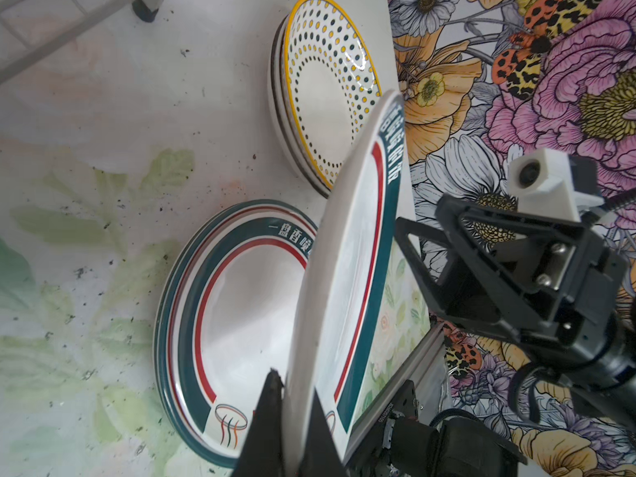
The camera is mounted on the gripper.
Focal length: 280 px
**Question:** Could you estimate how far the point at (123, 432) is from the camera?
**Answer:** 16.9 cm.

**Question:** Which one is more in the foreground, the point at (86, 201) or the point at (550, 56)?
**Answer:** The point at (86, 201).

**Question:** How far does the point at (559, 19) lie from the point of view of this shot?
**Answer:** 50.0 cm.

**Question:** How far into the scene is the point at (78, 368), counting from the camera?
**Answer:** 15.3 cm.

